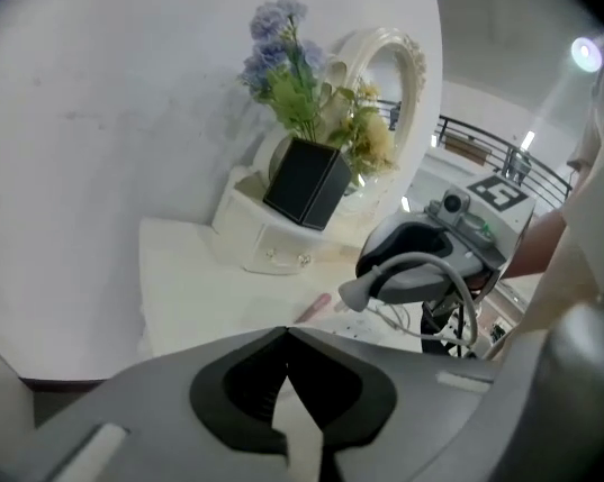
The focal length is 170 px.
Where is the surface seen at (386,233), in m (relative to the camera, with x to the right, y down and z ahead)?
(0.081, -0.008, 0.155)

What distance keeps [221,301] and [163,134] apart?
266 mm

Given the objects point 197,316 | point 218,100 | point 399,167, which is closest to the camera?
point 197,316

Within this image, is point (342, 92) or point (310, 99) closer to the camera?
point (310, 99)

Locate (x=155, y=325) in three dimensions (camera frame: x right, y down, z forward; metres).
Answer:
(-0.126, 0.073, 0.107)

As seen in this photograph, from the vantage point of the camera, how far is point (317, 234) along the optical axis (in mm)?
287

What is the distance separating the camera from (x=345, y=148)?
1.025 feet

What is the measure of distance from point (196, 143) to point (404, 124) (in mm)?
834

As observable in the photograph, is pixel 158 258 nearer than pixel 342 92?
Yes

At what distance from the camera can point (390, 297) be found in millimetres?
114

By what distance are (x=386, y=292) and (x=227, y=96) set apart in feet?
1.167

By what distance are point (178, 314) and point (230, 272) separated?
10.3 centimetres

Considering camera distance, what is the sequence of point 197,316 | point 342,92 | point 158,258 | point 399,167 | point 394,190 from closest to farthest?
point 197,316 → point 158,258 → point 342,92 → point 399,167 → point 394,190

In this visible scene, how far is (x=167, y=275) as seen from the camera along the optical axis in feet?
0.522

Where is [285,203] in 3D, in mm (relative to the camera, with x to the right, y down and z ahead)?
(-26, -58, 258)

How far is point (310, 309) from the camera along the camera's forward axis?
248 mm

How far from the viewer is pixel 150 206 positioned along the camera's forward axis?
0.224 m

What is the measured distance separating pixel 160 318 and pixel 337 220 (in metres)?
0.560

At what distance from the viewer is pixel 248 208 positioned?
0.788 feet

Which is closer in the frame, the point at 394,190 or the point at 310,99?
the point at 310,99

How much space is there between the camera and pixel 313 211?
0.834 feet

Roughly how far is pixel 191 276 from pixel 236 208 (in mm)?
130

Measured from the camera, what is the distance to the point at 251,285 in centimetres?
22.7
